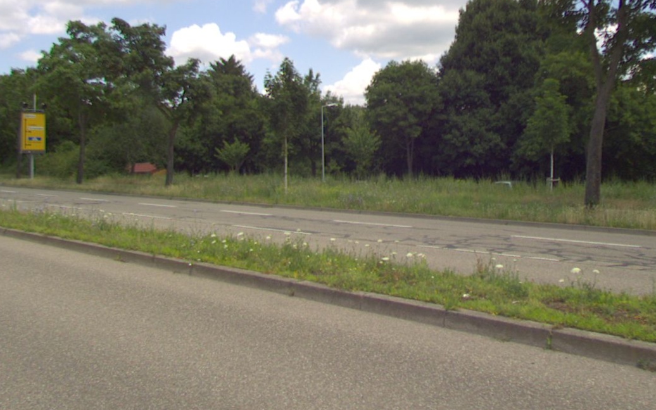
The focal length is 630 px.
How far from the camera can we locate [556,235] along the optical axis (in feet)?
51.9

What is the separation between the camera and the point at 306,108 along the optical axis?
28.4m

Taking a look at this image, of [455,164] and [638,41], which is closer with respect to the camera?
[638,41]

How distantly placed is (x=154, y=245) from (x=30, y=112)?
49.4 metres

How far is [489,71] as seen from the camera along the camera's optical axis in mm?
44289

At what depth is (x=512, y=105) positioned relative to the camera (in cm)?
4215

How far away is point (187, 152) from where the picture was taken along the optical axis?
7405 cm

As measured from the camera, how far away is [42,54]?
42.4 m

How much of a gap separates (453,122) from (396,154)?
425 inches

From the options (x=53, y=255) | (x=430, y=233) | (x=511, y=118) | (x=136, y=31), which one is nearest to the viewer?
(x=53, y=255)

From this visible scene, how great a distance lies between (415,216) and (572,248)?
29.5 ft

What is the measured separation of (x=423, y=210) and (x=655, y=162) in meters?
26.4

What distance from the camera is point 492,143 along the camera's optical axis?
42883 mm

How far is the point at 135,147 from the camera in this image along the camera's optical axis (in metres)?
59.8

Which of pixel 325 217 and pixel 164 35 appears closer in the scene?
pixel 325 217

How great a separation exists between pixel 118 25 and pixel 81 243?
81.2 ft

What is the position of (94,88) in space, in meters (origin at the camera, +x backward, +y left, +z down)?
(-41.64, 15.07, -7.37)

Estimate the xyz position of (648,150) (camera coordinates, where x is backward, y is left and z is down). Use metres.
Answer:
(-37.38, -19.64, -3.18)

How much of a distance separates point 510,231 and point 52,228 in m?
11.1

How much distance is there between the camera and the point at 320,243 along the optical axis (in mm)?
12892

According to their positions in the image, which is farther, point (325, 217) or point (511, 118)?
point (511, 118)

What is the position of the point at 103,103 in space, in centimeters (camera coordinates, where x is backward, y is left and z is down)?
(-4305, 1495, -665)

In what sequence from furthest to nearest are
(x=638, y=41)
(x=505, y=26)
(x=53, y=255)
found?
(x=505, y=26)
(x=638, y=41)
(x=53, y=255)
